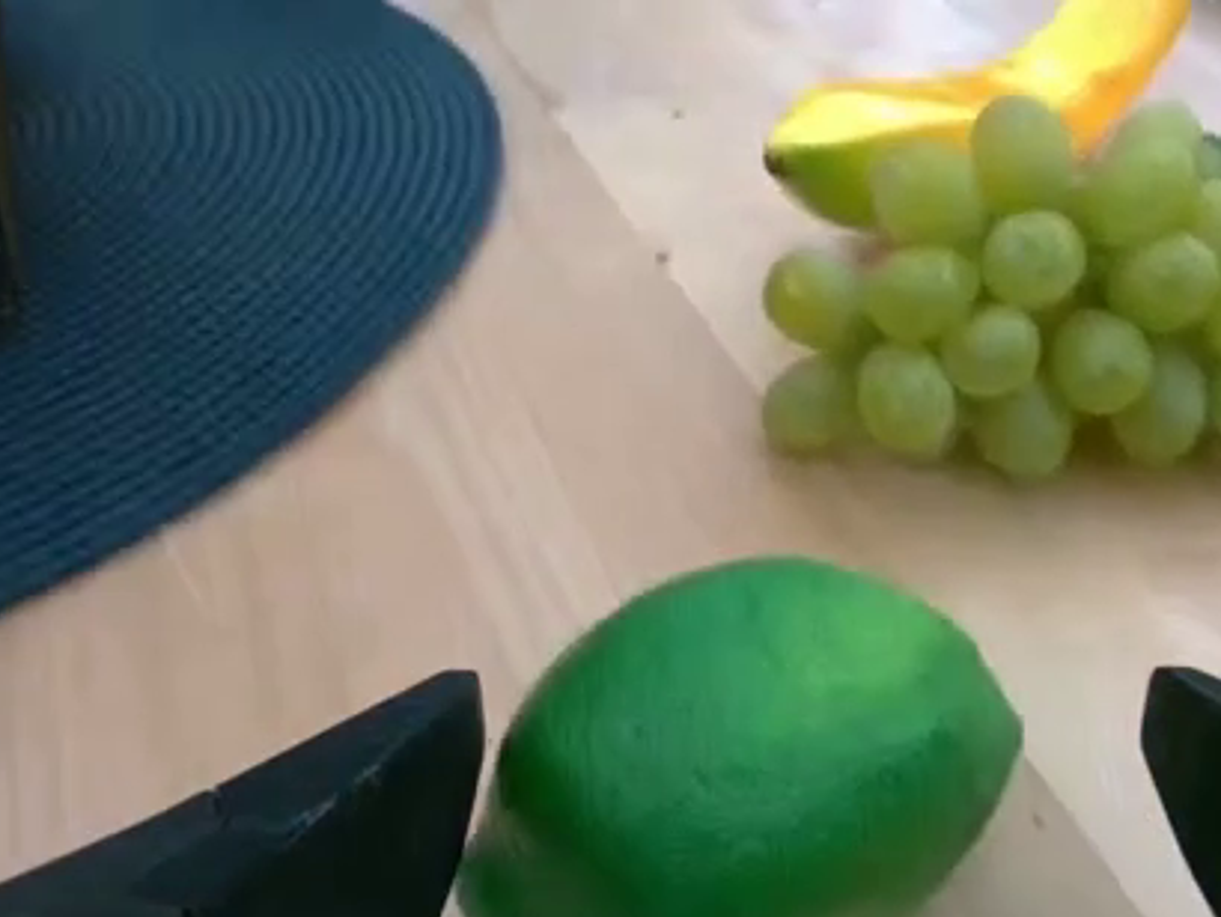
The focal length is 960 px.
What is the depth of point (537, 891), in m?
0.102
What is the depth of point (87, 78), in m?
0.283
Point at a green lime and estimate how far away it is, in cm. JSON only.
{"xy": [746, 766], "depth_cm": 9.6}
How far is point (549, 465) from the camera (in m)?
0.187
